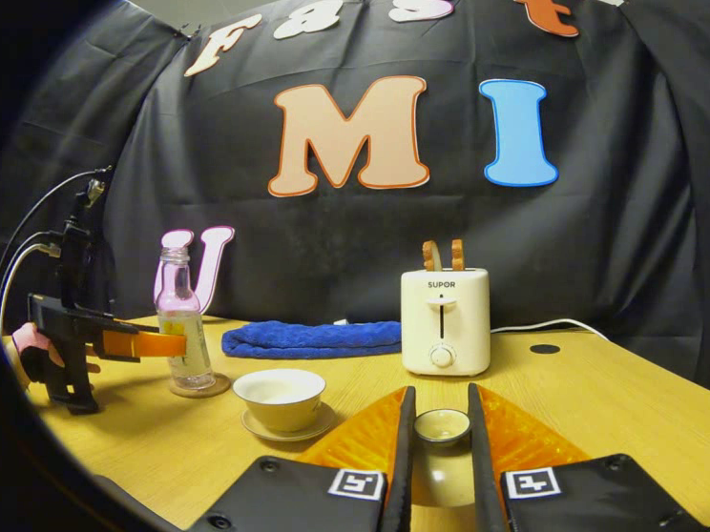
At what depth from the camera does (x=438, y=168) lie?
24.93 inches

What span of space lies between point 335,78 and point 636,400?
0.986 m

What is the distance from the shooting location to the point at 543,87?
0.527m

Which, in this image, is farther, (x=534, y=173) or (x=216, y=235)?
(x=216, y=235)

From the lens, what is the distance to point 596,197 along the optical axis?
0.478 metres

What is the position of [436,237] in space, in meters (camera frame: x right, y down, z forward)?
(0.181, -0.072, 0.662)

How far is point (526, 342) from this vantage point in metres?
0.512

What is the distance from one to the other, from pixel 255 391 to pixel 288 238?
1.775ft

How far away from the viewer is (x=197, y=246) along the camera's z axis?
0.854 metres

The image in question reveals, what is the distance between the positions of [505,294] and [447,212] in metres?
0.244

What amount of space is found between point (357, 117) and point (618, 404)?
802 mm

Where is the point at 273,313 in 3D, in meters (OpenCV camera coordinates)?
(-0.231, 0.144, 0.821)

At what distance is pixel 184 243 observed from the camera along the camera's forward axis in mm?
856

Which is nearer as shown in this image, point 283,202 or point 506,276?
point 506,276

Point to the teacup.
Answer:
(280, 398)

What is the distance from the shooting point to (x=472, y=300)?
381 mm

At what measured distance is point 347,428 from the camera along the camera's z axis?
10.7cm

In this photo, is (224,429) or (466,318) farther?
(466,318)
